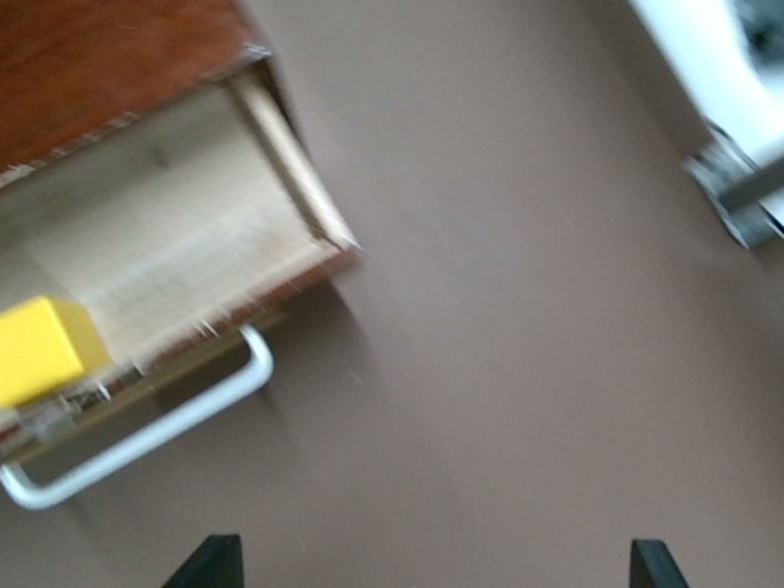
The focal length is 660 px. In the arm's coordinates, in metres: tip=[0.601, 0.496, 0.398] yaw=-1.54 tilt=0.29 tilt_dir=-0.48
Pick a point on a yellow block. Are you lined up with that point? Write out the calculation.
Yellow block: pixel (33, 348)
Going straight down, the gripper lands at: (400, 452)
Offset right in the picture ≈ -0.212 m
Offset up in the picture ≈ 0.074 m
Picture right, in the arm's axes = (cos(yaw), sin(yaw)) = (cos(-1.54), sin(-1.54)) = (0.031, -1.000)
Picture up, in the arm's axes = (-sin(yaw), cos(yaw)) = (1.000, 0.031)
Move = offset right × picture right + offset up × picture up = -0.212 × (0.031, -1.000) + 0.074 × (1.000, 0.031) = (0.067, 0.214) m
New position = tip + move = (0.601, 0.496) + (0.067, 0.214) = (0.668, 0.710) m
Distance to move = √(0.067² + 0.214²) = 0.224 m
Lined up (within 0.02 m)? 0.224 ≥ 0.02, so no
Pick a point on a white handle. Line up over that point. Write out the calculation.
White handle: pixel (33, 496)
Going straight down, the gripper lands at: (400, 452)
Offset right in the picture ≈ -0.215 m
Offset up in the picture ≈ -0.010 m
Picture right, in the arm's axes = (cos(yaw), sin(yaw)) = (cos(-1.54), sin(-1.54)) = (0.031, -1.000)
Picture up, in the arm's axes = (-sin(yaw), cos(yaw)) = (1.000, 0.031)
Move = offset right × picture right + offset up × picture up = -0.215 × (0.031, -1.000) + (-0.010) × (1.000, 0.031) = (-0.017, 0.215) m
New position = tip + move = (0.601, 0.496) + (-0.017, 0.215) = (0.584, 0.711) m
Distance to move = √((-0.017)² + 0.215²) = 0.216 m
Lined up already (within 0.02 m)? 0.216 ≥ 0.02, so no
